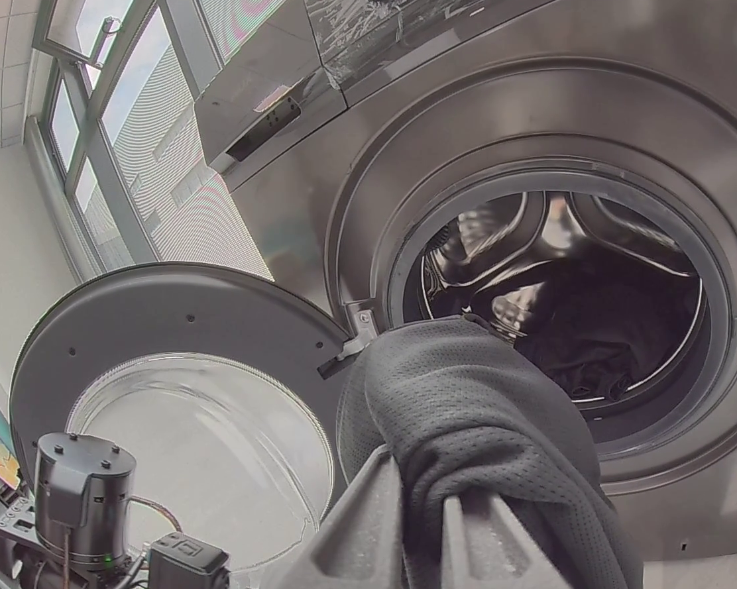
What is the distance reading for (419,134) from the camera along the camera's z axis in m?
0.242

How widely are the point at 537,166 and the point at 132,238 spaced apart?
8.858 feet

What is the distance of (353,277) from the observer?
0.361 m

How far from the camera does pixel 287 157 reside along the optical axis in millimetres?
316

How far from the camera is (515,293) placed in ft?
1.919

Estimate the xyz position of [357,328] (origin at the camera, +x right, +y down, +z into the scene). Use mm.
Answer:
(-13, 38, 393)

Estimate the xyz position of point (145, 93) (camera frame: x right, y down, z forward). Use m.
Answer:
(-1.285, -1.081, 1.574)

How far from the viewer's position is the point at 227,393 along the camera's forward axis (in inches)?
12.54

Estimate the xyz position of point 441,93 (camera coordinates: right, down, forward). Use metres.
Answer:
(0.049, -0.142, 0.214)

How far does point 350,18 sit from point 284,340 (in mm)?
287

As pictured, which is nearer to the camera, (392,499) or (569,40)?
(392,499)

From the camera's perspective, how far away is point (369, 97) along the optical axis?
0.788 ft

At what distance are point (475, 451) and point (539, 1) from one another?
236mm

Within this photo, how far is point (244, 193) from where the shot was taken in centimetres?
37.8

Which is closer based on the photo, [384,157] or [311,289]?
[384,157]

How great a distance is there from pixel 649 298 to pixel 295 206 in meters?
0.414

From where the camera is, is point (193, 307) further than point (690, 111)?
Yes

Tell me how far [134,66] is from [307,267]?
214.0cm

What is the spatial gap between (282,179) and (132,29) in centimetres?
203.7

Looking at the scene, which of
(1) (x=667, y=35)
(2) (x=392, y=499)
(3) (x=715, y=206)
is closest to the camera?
(2) (x=392, y=499)

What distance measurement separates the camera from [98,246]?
2.982 metres

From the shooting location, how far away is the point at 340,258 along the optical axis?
354 mm

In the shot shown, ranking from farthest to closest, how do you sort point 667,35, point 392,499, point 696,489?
point 696,489 > point 667,35 > point 392,499
